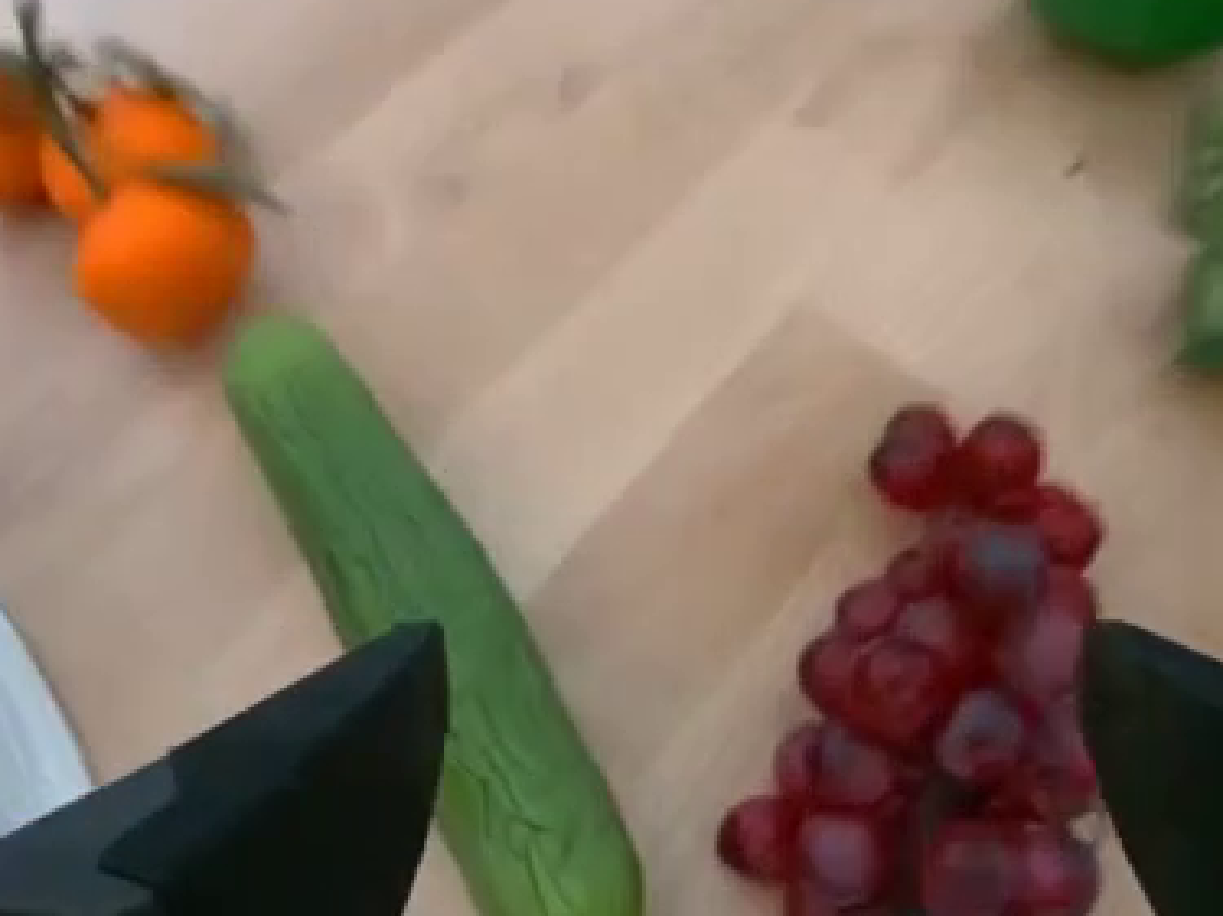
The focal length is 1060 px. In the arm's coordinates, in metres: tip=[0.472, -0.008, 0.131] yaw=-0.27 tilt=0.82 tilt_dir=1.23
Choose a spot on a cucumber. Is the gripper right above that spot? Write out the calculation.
Cucumber: at (526, 810)
Going straight down, the gripper lands at: (668, 858)
Offset right in the image ≈ -0.028 m
Offset up in the image ≈ 0.004 m
Image right, in the arm's axes = (cos(yaw), sin(yaw)) = (cos(-0.27), sin(-0.27)) = (0.964, -0.267)
Image up, in the arm's axes = (-sin(yaw), cos(yaw)) = (0.267, 0.964)
Move = offset right × image right + offset up × image up = -0.028 × (0.964, -0.267) + 0.004 × (0.267, 0.964) = (-0.026, 0.011) m
New position = tip + move = (0.472, -0.008) + (-0.026, 0.011) = (0.446, 0.003) m
Length of the move = √((-0.026)² + 0.011²) = 0.028 m
Lined up (within 0.02 m)? 0.028 ≥ 0.02, so no
